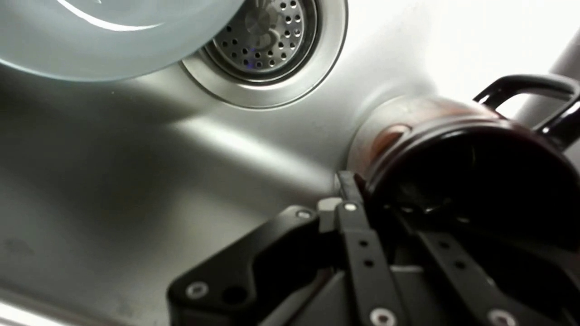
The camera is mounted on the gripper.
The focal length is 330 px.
The 3D distance between the drain at pixel (x=263, y=36) and the handle at pixel (x=530, y=81) comes to 182 mm.
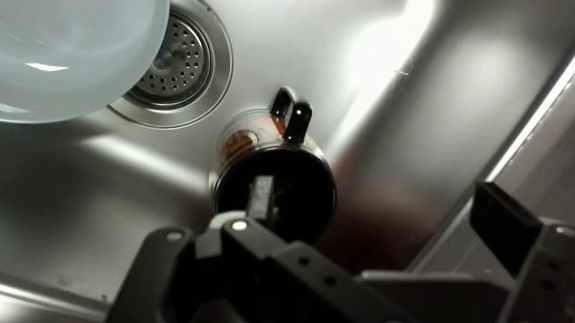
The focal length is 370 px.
The 3D distance between the drain at pixel (x=170, y=61) and the mug at pixel (x=303, y=184) comes to 159 mm.
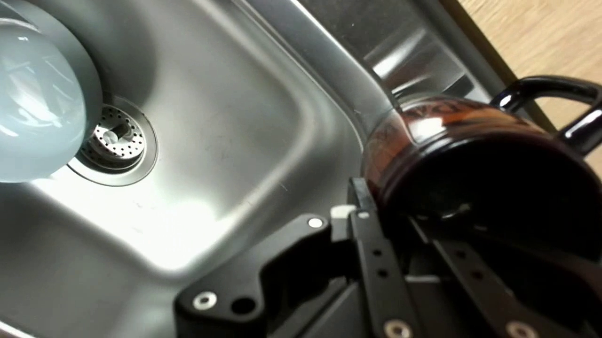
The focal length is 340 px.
The 3D distance between the sink at pixel (x=225, y=122) and point (x=127, y=209) comes to 174 mm.
